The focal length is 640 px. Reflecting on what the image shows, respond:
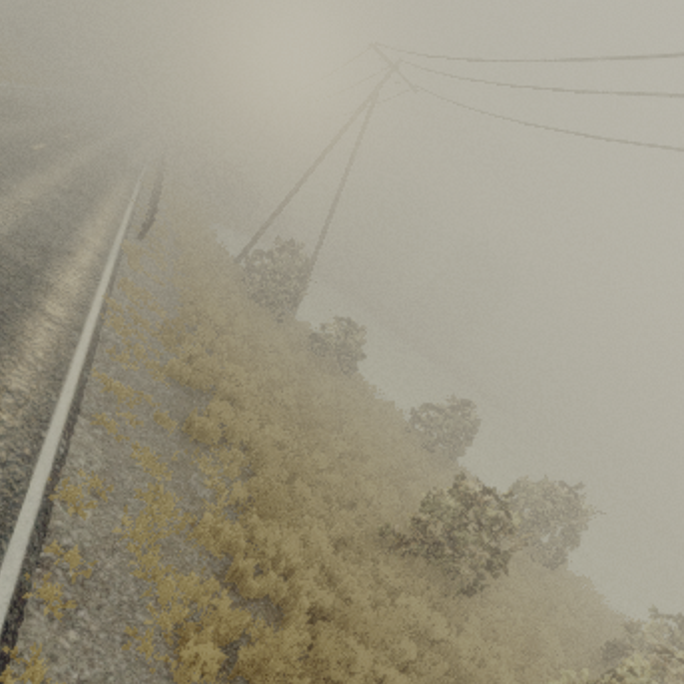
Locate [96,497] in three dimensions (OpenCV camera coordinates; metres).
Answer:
(-3.10, 2.00, 8.22)

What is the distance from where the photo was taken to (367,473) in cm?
1581

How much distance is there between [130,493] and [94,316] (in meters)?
5.58

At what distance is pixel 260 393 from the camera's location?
16.1 meters

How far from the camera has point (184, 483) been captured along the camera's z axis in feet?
32.7

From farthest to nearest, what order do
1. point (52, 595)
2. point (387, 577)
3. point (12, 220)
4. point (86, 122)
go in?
point (86, 122)
point (12, 220)
point (387, 577)
point (52, 595)

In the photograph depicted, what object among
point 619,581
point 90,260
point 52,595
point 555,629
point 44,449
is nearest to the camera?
point 52,595

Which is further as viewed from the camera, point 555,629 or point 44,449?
point 555,629

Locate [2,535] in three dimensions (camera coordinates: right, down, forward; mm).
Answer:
(-3329, 1928, 6409)

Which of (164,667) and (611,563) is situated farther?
(611,563)

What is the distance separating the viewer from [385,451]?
738 inches

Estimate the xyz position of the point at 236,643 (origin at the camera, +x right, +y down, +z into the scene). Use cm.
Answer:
(-123, 357, 746)

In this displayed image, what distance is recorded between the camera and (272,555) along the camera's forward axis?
9106mm

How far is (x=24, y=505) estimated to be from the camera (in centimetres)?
700

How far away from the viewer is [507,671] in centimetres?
1030

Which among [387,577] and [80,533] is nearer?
[80,533]

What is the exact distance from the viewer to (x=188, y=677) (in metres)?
6.37

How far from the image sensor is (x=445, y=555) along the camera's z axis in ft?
38.7

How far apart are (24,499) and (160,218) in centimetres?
2373
